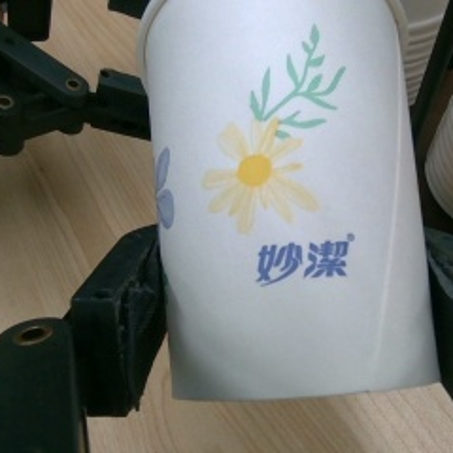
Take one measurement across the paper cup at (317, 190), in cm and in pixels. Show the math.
Actual size ~ 5.2 cm
Edges: (158, 206), (416, 181)
Apparent size = sqrt((416 - 158)**2 + (206 - 181)**2) = 259 px
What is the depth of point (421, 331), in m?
0.077
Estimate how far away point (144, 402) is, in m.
0.177
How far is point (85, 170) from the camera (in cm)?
23.7
